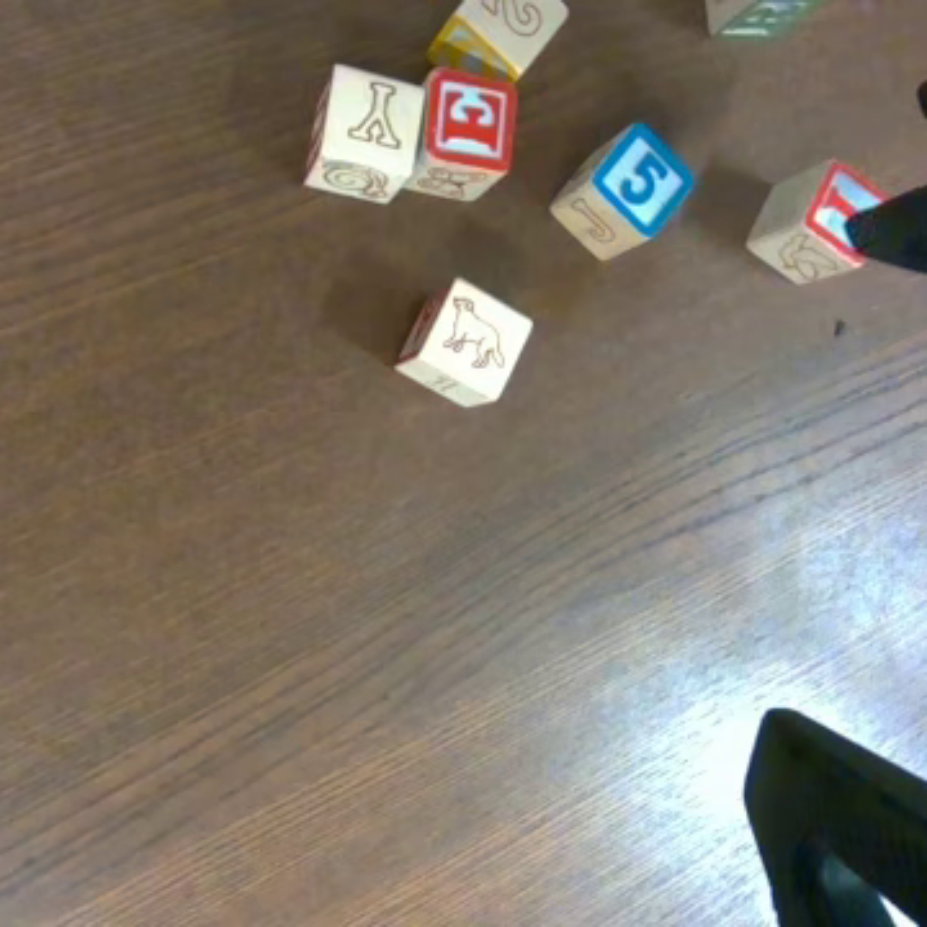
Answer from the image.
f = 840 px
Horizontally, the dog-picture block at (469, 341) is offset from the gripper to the right.
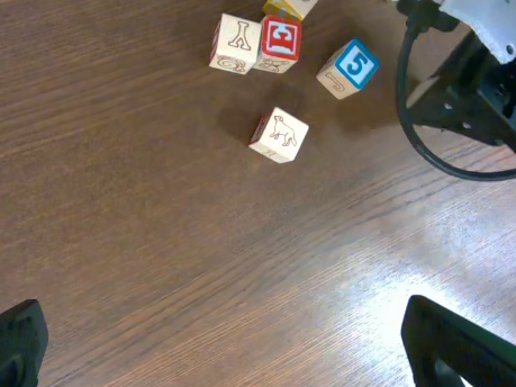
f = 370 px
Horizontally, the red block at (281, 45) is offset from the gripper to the right.
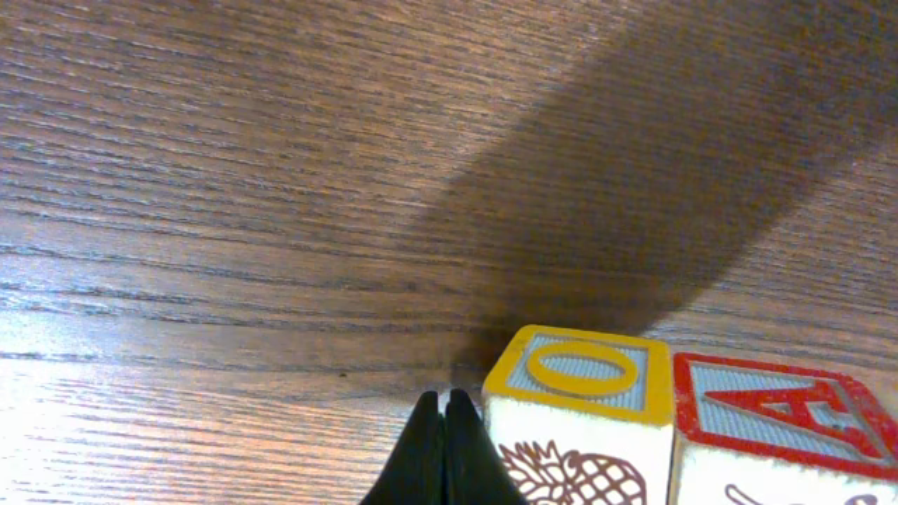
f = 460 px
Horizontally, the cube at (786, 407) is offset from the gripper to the right.
